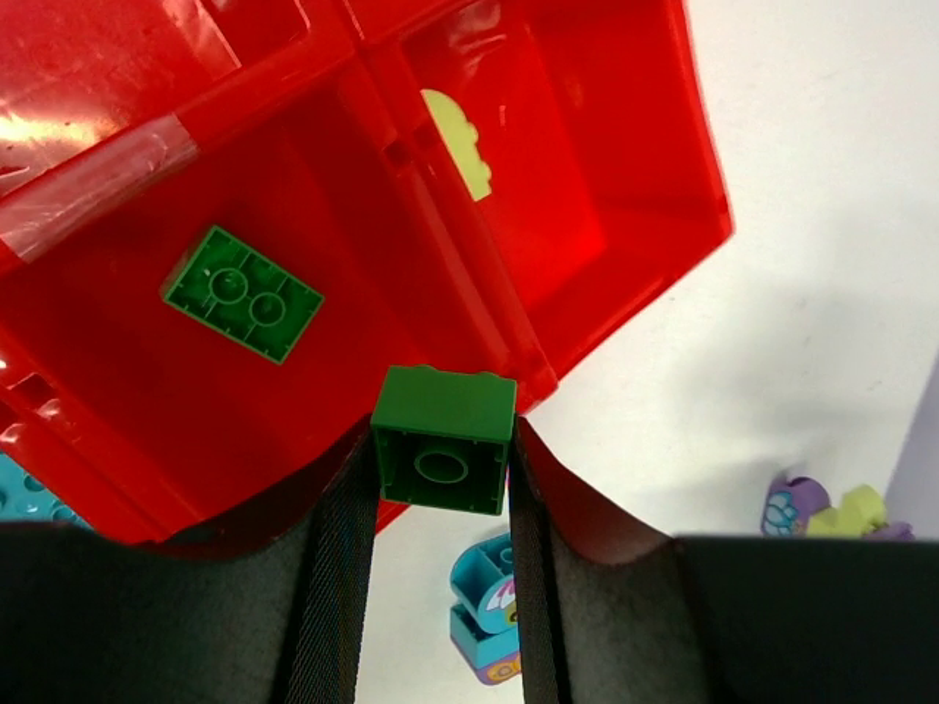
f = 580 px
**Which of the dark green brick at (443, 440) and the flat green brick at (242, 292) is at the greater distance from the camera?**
The flat green brick.

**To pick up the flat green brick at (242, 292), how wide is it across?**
3.3 centimetres.

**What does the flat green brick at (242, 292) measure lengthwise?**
4.9 centimetres.

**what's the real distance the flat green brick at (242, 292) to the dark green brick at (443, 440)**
11.8 centimetres.

